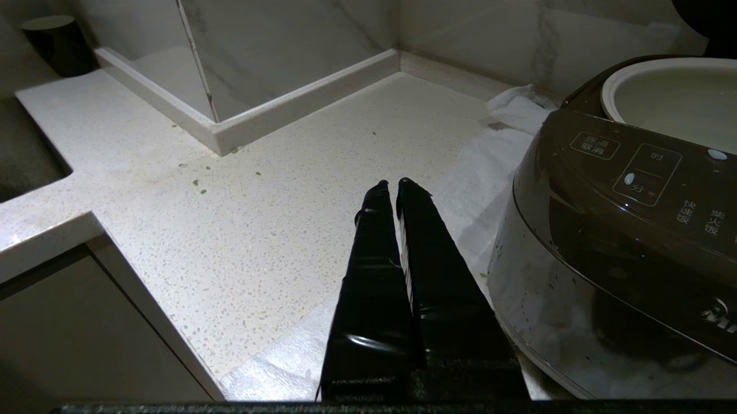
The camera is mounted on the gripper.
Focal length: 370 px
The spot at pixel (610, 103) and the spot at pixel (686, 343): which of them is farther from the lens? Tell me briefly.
The spot at pixel (610, 103) is further.
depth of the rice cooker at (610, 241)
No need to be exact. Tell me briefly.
Roughly 18 cm.
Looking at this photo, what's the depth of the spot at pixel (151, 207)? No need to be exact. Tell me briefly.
47 cm.
